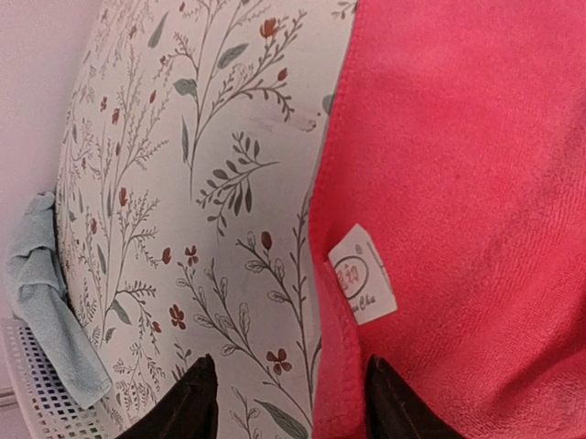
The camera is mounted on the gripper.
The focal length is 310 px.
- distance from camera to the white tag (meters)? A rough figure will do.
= 0.11
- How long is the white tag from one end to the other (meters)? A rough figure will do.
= 0.03
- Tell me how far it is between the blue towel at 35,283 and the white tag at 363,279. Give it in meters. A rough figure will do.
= 0.37
